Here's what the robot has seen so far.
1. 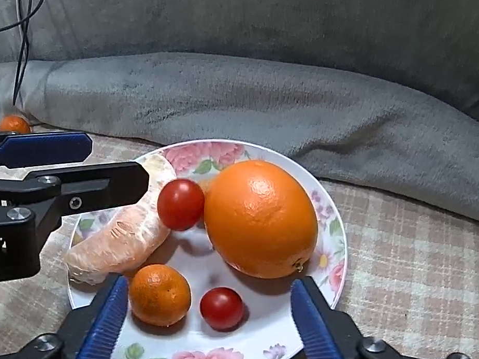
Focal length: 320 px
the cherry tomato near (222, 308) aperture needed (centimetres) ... 2.4
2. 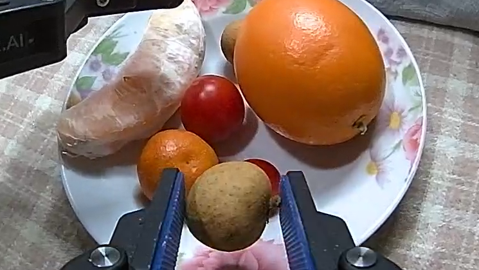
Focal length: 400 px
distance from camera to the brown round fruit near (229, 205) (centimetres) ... 11.2
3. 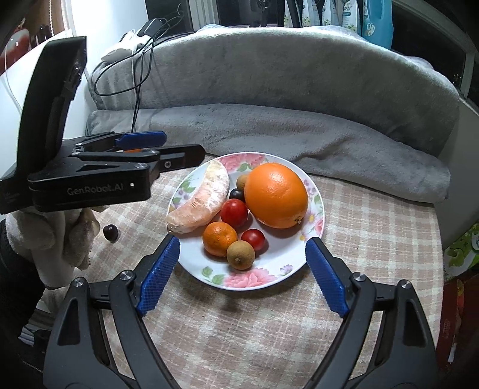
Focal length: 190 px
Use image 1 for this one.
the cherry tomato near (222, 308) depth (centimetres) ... 17.2
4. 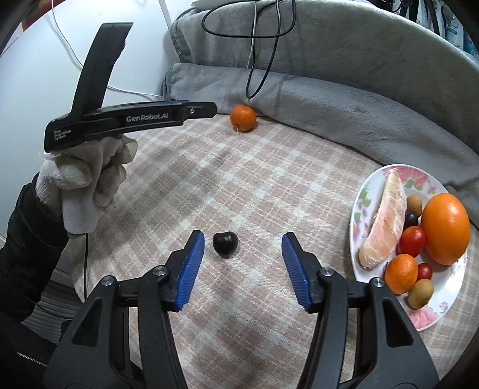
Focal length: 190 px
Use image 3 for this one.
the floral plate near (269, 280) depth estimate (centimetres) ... 14.8
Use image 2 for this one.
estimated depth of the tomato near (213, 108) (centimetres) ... 18.1
